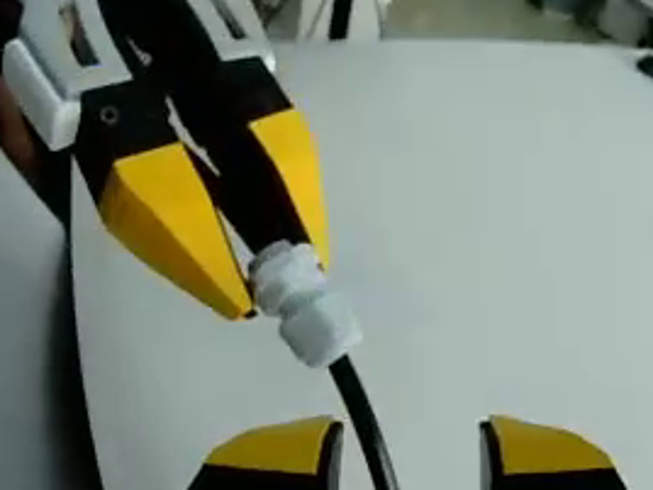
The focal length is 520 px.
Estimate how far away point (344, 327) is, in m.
0.116
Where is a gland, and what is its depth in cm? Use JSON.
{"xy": [300, 298], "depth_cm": 11.8}
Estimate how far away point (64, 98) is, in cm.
10.9
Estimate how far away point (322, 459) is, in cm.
8.3
